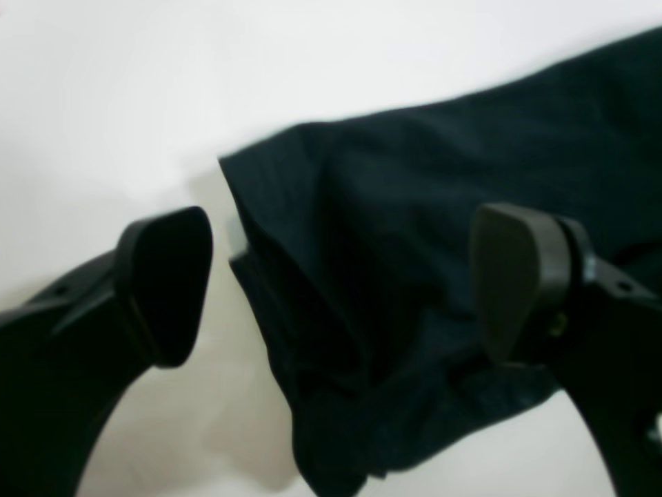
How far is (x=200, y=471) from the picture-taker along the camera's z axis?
202 mm

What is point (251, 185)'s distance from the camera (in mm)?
176

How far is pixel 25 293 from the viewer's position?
208 mm

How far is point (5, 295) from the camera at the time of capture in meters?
0.210

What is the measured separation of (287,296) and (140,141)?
109 millimetres

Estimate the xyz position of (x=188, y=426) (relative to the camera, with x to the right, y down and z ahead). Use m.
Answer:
(-0.075, 0.095, 0.202)

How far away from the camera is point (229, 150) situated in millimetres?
190

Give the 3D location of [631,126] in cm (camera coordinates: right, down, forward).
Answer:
(13.9, -5.6, 16.5)

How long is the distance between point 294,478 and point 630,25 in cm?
27.1

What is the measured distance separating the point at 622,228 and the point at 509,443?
118mm

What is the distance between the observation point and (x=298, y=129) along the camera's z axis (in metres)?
0.178

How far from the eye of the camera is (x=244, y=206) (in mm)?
175

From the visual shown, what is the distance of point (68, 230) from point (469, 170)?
0.207 m

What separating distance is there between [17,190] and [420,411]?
23.6 centimetres

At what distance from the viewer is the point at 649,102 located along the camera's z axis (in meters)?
0.162

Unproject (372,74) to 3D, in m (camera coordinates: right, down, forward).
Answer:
(0.020, -0.083, 0.178)

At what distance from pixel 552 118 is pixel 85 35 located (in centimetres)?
23.4

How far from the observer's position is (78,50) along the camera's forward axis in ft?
0.647
